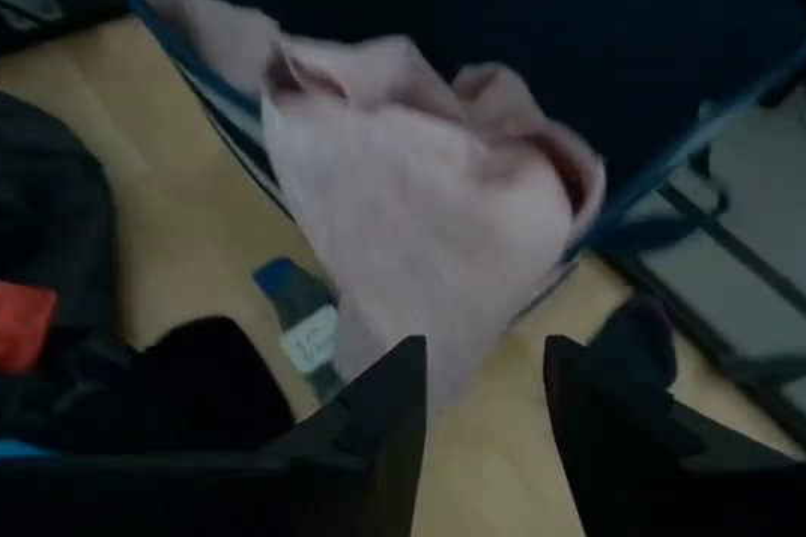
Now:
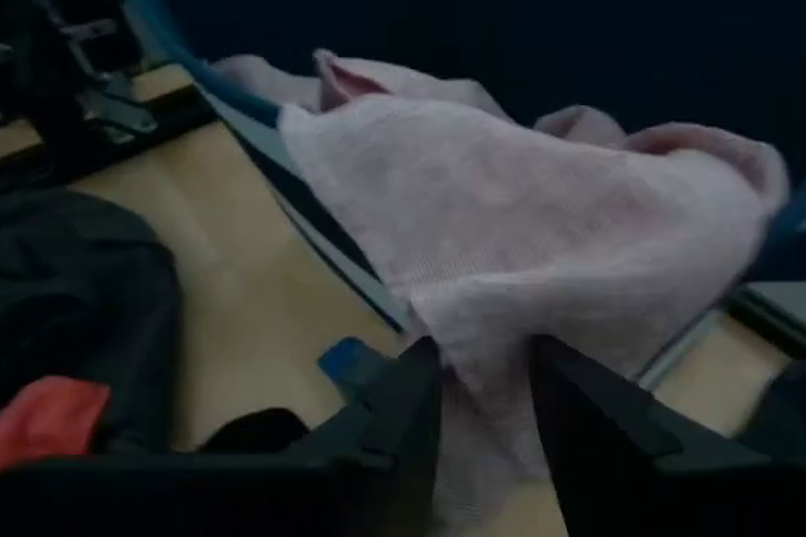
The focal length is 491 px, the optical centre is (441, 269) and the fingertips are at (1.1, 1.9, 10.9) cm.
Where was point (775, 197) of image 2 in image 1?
[586, 218]
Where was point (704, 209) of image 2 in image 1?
[529, 237]
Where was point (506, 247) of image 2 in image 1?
[411, 257]
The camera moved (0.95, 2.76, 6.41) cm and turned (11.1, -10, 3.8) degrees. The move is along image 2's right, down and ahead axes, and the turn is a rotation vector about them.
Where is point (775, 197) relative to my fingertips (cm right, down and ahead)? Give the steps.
Same point in image 1: (586, 218)
Lens distortion: small
With the camera's turn undone = (586, 218) rotated by (-11.1, 10, -3.8) degrees = (684, 300)
Disparity in y = 300 - 197 = 103 px
Pixels from centre = 300 - 269 = 31 px
Depth = (focal length · move down - pixels from centre · move ahead) / disparity = (491 · 2.76 - 31 · 6.41) / 103 = (1355.16 - 198.71) / 103 = 1156.45 / 103 = 11.2 cm
Right of the camera = (x - centre x) · depth / focal length = (775 - 441) · 11.2 / 491 = 7.6 cm
Down from the camera = (y - centre y) · depth / focal length = (197 - 269) · 11.2 / 491 = -1.6 cm
From the fingertips = (right, down, depth) - fingertips = (7.6, -1.6, 11.2) - (1.1, 1.9, 10.9) = (6.5, -3.5, 0.3) cm
Between the fingers? no
